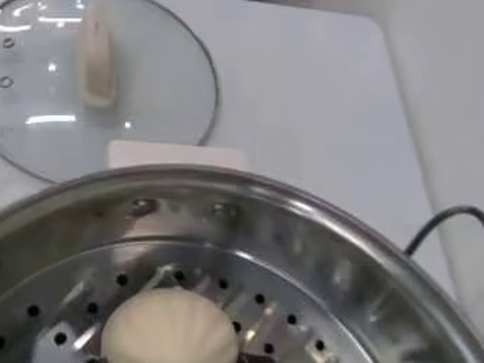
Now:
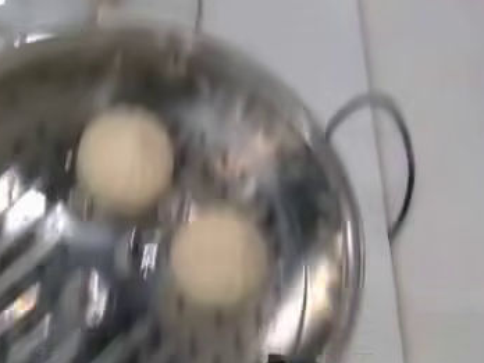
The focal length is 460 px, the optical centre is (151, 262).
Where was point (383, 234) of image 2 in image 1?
hidden
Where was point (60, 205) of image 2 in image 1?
out of view
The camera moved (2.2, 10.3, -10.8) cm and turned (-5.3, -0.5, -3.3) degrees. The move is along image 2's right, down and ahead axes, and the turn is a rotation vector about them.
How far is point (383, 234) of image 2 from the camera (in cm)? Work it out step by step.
Match in image 1: hidden, so can't triangulate
Depth: about 58.0 cm
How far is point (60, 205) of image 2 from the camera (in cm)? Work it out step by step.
Match in image 1: out of view, so can't triangulate
Depth: about 35.6 cm
